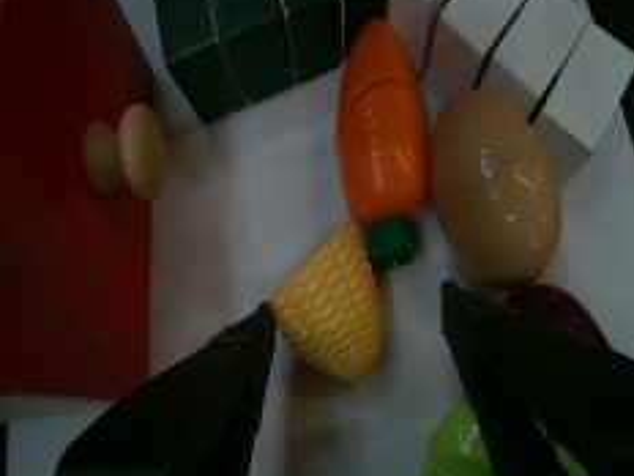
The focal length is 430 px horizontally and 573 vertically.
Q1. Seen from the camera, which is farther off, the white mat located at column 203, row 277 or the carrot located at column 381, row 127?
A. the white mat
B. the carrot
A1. A.

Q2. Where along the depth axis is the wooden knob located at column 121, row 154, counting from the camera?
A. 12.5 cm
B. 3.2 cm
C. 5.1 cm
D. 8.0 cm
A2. A.

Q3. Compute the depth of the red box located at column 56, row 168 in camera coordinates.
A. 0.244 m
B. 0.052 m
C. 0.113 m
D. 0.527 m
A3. C.

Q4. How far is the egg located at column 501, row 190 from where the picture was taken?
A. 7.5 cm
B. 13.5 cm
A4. B.

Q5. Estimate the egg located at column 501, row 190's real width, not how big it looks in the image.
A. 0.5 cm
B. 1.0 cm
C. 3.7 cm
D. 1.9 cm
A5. C.

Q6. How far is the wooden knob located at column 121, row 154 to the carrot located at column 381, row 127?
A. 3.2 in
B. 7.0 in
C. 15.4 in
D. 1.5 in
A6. A.

